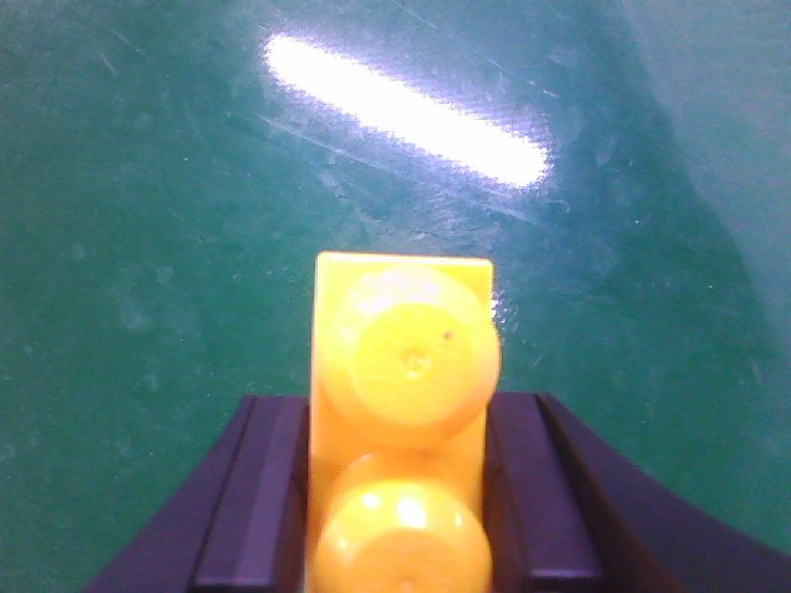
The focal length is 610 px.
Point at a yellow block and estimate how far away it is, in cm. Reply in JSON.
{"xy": [404, 336], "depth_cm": 9.0}
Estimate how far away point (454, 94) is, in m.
0.350
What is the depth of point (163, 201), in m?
0.308
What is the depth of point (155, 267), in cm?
29.7
